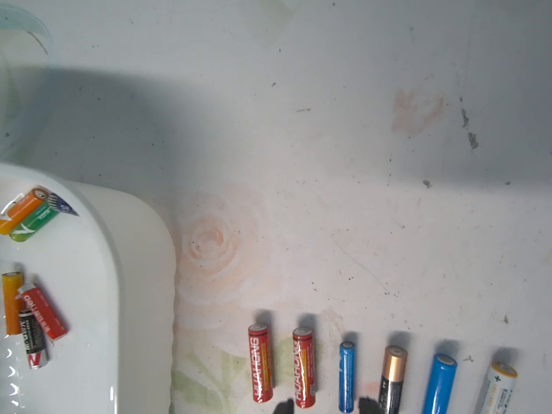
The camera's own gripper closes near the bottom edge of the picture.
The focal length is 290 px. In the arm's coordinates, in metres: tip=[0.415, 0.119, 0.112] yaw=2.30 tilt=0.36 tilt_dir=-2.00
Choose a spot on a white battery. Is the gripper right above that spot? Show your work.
White battery: pixel (500, 380)
Spot straight below the gripper: (340, 303)
Error right in the image: about 0.095 m
Error up in the image: about -0.035 m
Image right, in the arm's axes = (cos(yaw), sin(yaw)) = (cos(2.30), sin(2.30)) = (-0.666, 0.746)
Image up, in the arm's axes = (-sin(yaw), cos(yaw)) = (-0.746, -0.666)
Move = error right * image right + error up * image up = 0.095 * (-0.666, 0.746) + (-0.035) * (-0.746, -0.666) = (-0.037, 0.094) m
New position = tip + move = (0.415, 0.119) + (-0.037, 0.094) = (0.378, 0.213) m
Length of the move = sqrt((-0.037)^2 + 0.094^2) = 0.101 m
Lined up (within 0.02 m)? 0.101 >= 0.02, so no
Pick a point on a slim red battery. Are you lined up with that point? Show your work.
Slim red battery: pixel (302, 334)
Spot straight below the gripper: (340, 303)
Error right in the image: about -0.023 m
Error up in the image: about -0.017 m
Image right, in the arm's axes = (cos(yaw), sin(yaw)) = (cos(2.30), sin(2.30)) = (-0.666, 0.746)
Image up, in the arm's axes = (-sin(yaw), cos(yaw)) = (-0.746, -0.666)
Move = error right * image right + error up * image up = -0.023 * (-0.666, 0.746) + (-0.017) * (-0.746, -0.666) = (0.028, -0.006) m
New position = tip + move = (0.415, 0.119) + (0.028, -0.006) = (0.443, 0.113) m
Length of the move = sqrt(0.028^2 + (-0.006)^2) = 0.029 m
Lined up (within 0.02 m)? 0.029 >= 0.02, so no
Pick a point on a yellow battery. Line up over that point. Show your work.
Yellow battery: pixel (11, 280)
Spot straight below the gripper: (340, 303)
Error right in the image: about -0.238 m
Error up in the image: about 0.007 m
Image right, in the arm's axes = (cos(yaw), sin(yaw)) = (cos(2.30), sin(2.30)) = (-0.666, 0.746)
Image up, in the arm's axes = (-sin(yaw), cos(yaw)) = (-0.746, -0.666)
Move = error right * image right + error up * image up = -0.238 * (-0.666, 0.746) + 0.007 * (-0.746, -0.666) = (0.153, -0.182) m
New position = tip + move = (0.415, 0.119) + (0.153, -0.182) = (0.568, -0.063) m
Length of the move = sqrt(0.153^2 + (-0.182)^2) = 0.238 m
Lined up already (within 0.02 m)? 0.238 >= 0.02, so no
